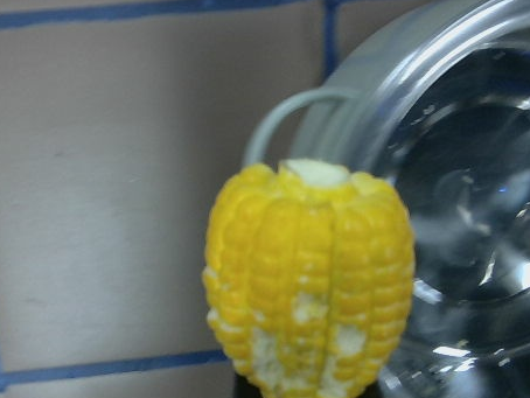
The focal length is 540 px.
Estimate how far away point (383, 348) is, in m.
0.12
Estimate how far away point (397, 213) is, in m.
0.12
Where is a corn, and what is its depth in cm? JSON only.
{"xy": [308, 272], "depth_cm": 11.4}
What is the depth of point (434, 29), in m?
0.23
